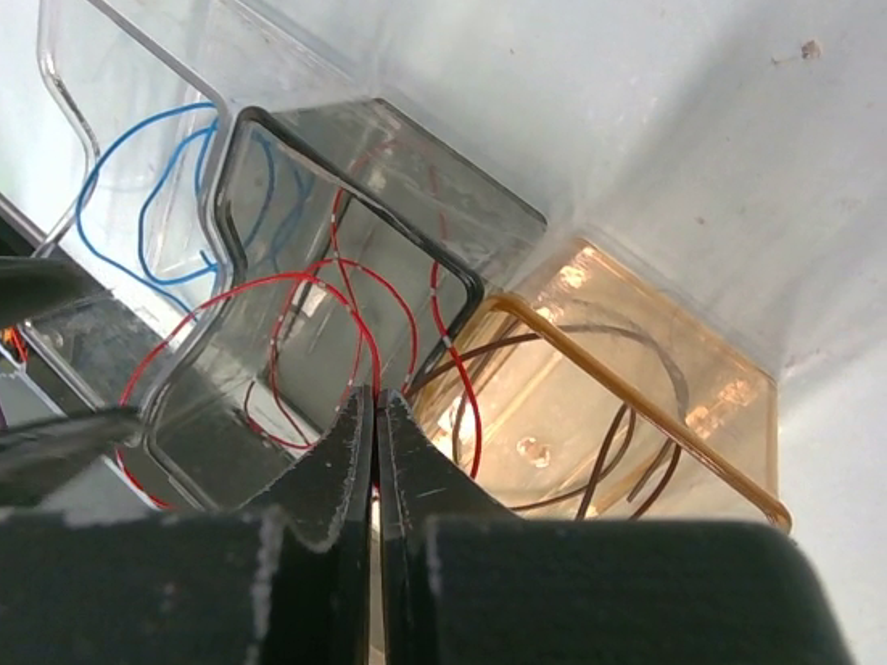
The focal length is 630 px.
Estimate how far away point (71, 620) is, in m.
0.030
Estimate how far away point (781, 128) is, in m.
0.157
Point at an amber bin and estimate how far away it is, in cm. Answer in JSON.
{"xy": [612, 366], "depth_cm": 14.2}
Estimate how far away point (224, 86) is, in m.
0.168
